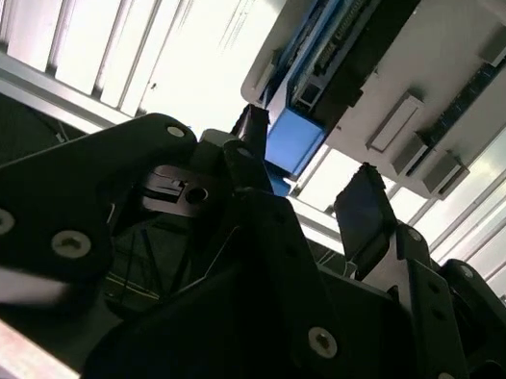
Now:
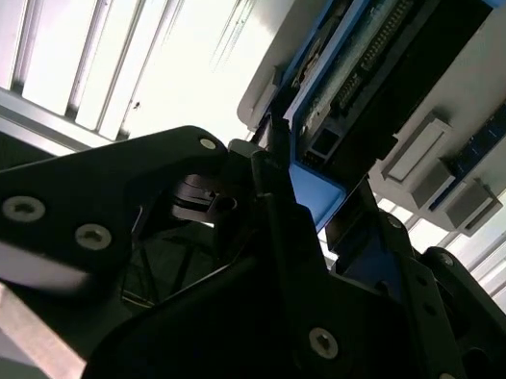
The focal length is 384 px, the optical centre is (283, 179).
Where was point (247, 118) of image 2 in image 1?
[249, 97]
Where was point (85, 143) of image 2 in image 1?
[108, 119]
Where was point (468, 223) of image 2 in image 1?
[441, 188]
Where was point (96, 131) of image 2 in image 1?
[118, 108]
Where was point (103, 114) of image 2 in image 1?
[124, 94]
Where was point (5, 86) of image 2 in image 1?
[41, 68]
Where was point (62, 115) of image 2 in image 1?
[89, 95]
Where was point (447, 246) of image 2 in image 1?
[426, 213]
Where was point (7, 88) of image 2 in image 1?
[42, 70]
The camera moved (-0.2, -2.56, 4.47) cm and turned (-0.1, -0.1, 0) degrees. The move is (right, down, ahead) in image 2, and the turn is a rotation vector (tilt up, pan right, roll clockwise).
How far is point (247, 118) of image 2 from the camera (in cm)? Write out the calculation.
Match in image 1: (249, 97)
Lens distortion: small
Corrected for the turn = (249, 97) rotated by (0.1, 0.1, 0) degrees = (250, 96)
Parallax in y = 96 - 118 = -22 px
Pixels from centre = 96 - 179 = -83 px
Depth = (focal length * move down - pixels from centre * move ahead) / parallax = (384 * (-2.56) - (-83) * 4.47) / (-22) = (-983.04 - (-371.01)) / (-22) = -612.03 / (-22) = 27.8 cm
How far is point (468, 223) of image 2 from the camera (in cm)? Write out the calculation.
Match in image 1: (441, 188)
Lens distortion: small
Corrected for the turn = (441, 188) rotated by (0.1, 0.1, 0) degrees = (442, 187)
Parallax in y = 187 - 223 = -36 px
Pixels from centre = 187 - 179 = 8 px
Depth = (focal length * move down - pixels from centre * move ahead) / parallax = (384 * (-2.56) - 8 * 4.47) / (-36) = (-983.04 - 35.76) / (-36) = -1018.8 / (-36) = 28.3 cm
